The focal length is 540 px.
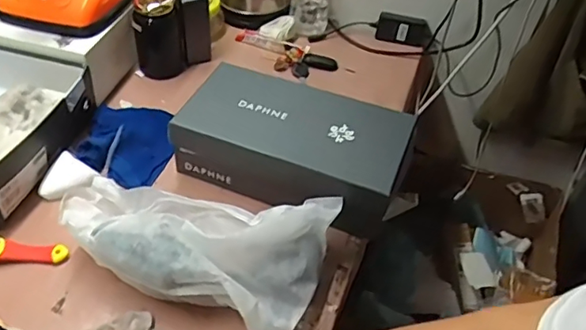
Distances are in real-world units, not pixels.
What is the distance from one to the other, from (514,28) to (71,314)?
2.707ft

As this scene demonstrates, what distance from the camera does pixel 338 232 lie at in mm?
718

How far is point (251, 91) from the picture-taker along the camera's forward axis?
2.489 ft

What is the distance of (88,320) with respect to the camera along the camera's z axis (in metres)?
0.617

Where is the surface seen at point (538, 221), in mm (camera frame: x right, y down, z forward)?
(525, 119, 1243)

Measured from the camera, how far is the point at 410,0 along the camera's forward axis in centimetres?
100.9

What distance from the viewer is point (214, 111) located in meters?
0.723

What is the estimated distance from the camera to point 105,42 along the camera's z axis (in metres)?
0.838

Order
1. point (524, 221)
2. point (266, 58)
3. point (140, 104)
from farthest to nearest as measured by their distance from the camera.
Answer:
point (524, 221), point (266, 58), point (140, 104)

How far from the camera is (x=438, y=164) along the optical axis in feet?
3.928

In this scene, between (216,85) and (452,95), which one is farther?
(452,95)

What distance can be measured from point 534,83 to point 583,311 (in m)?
0.821

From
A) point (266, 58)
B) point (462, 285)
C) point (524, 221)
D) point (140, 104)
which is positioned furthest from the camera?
point (524, 221)

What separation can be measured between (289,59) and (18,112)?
468 millimetres

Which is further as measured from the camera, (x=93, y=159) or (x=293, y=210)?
(x=93, y=159)

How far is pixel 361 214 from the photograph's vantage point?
3.669 ft

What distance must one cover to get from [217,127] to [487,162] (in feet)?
2.240

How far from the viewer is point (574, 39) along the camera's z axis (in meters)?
0.948

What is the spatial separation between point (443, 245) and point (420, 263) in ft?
0.202

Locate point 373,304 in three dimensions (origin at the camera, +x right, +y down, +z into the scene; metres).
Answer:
(0.139, 0.245, 0.991)

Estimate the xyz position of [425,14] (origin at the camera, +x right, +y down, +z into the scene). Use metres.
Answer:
(0.245, -0.281, 1.034)

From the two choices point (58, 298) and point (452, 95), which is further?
point (452, 95)

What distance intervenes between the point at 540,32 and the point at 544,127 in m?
0.189
